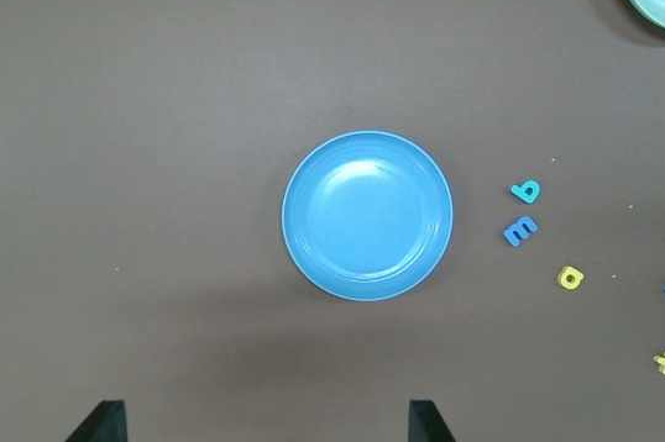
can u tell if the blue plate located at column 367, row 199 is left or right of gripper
Right.

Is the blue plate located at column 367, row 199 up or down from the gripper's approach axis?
Up.

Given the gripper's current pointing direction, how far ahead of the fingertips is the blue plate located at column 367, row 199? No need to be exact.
Approximately 0.41 m.

